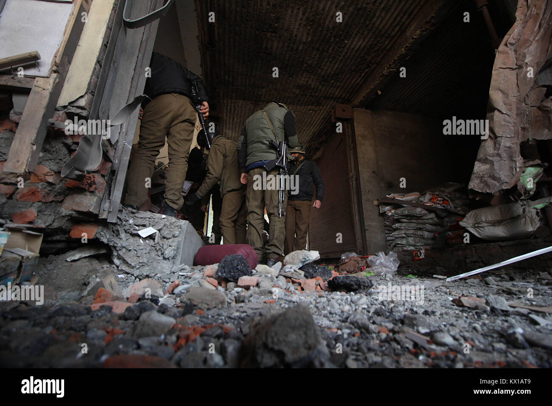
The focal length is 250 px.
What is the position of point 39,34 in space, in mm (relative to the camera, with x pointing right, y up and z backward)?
(-1371, 977, -1420)

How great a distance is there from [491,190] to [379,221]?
2244 millimetres

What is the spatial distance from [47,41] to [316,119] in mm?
4570

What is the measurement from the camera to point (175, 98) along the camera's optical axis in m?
2.34

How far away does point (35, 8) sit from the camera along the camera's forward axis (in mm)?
1450

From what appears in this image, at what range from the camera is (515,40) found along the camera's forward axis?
1.97 m

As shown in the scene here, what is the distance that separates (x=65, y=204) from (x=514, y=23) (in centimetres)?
350

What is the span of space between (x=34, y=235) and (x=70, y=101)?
0.77m

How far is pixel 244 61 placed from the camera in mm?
3879

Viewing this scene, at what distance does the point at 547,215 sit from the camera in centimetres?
205

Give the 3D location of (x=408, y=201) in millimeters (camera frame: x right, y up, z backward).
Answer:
(2118, 31, -3914)

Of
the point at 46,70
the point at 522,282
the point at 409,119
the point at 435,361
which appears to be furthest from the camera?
the point at 409,119

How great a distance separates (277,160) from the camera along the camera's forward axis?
2.70 m

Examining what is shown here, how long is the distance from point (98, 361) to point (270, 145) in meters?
2.44

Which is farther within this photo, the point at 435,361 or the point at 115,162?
the point at 115,162

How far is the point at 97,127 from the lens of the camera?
4.78ft

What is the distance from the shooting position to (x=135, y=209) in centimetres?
196

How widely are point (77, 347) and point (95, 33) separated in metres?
1.84

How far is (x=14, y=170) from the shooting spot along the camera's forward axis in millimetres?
1222

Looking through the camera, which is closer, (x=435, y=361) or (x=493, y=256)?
(x=435, y=361)

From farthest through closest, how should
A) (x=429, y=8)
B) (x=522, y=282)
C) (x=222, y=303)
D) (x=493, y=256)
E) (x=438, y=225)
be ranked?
(x=438, y=225)
(x=429, y=8)
(x=493, y=256)
(x=522, y=282)
(x=222, y=303)

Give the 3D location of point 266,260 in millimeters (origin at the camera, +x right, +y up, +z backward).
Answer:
(-110, -667, -2822)

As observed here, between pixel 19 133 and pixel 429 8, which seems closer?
pixel 19 133
